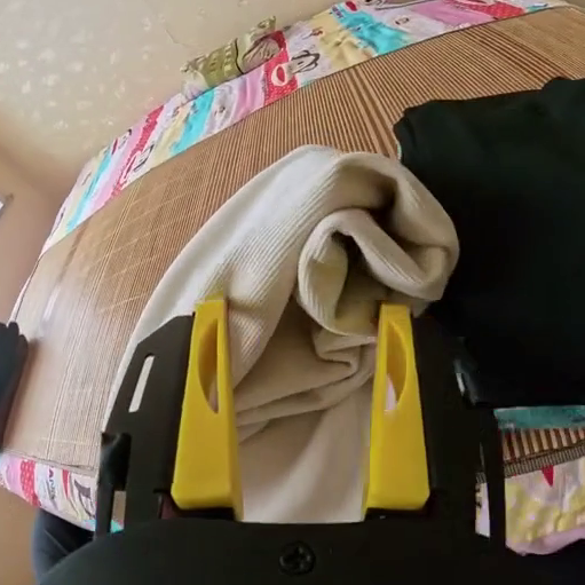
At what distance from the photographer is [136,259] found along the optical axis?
69.4 cm

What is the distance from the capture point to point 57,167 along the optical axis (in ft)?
5.565

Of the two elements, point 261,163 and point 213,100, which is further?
point 213,100

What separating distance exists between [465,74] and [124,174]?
1.207 m

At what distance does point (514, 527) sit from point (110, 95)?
6.799 feet

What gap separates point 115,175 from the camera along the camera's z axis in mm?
1220

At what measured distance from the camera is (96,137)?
1573mm

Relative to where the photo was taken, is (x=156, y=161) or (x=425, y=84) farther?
(x=156, y=161)

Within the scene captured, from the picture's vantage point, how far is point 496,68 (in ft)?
1.499

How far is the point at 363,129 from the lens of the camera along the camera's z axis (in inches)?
21.13

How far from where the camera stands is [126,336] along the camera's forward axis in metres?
0.563

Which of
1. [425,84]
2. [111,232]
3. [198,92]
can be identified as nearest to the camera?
[425,84]

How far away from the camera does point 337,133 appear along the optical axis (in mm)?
569

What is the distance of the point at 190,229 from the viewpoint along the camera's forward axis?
64.6cm

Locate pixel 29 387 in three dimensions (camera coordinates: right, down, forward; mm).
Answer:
(-756, 261, 710)

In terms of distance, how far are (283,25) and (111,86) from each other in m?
0.921

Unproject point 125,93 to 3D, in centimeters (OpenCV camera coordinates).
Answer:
(-87.3, -105.4, 137.7)

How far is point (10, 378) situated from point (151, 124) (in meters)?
1.248

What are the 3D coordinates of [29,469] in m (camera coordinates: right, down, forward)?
(-0.615, 0.402, 0.522)

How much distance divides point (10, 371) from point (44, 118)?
153.7 centimetres

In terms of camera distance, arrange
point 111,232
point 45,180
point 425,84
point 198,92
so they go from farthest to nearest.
point 45,180 > point 198,92 > point 111,232 > point 425,84

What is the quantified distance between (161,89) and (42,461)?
1662mm

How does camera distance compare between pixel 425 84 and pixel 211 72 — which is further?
pixel 211 72
